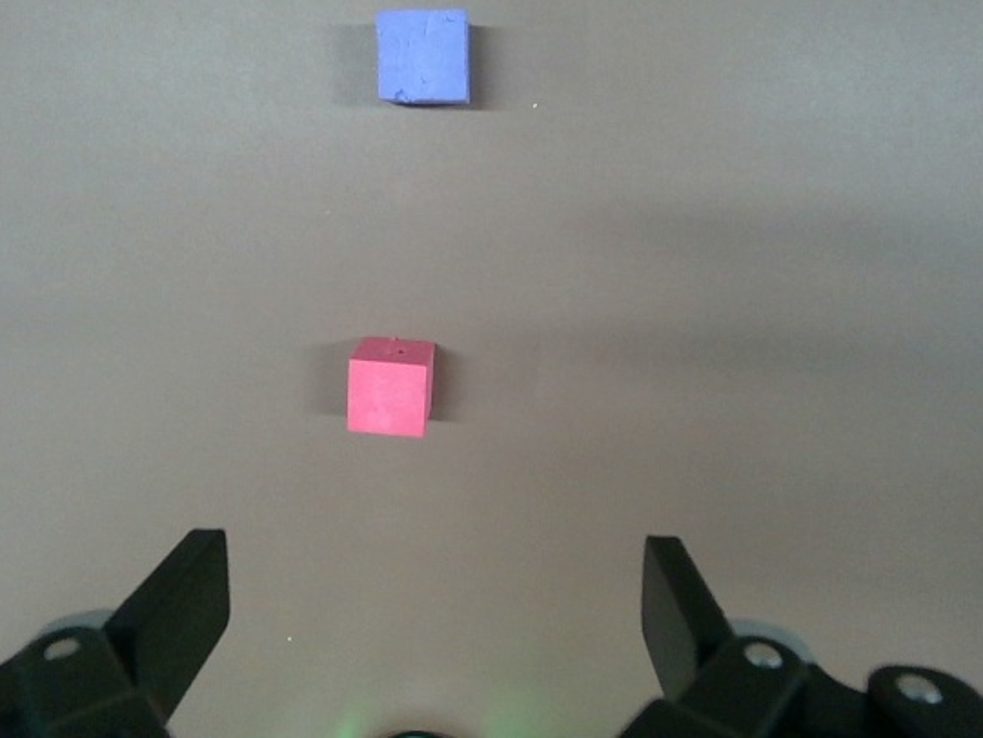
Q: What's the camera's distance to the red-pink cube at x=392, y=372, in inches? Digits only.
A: 21.1
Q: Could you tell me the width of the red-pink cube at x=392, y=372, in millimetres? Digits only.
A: 65
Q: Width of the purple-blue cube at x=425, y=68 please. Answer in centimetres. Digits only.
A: 6.1
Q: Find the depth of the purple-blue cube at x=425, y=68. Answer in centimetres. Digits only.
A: 48.1
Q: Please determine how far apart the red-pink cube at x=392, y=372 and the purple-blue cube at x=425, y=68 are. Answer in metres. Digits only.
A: 0.221
